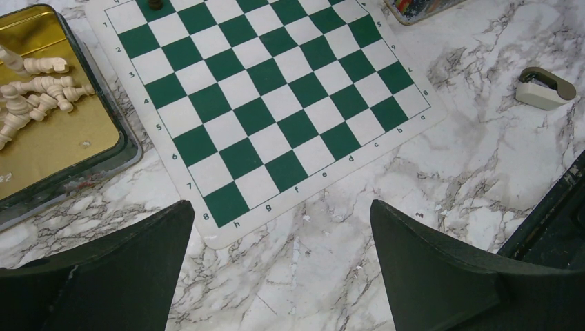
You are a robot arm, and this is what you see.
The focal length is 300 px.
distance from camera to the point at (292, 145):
34 centimeters.
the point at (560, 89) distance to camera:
38 centimeters.
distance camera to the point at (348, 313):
31 centimeters.
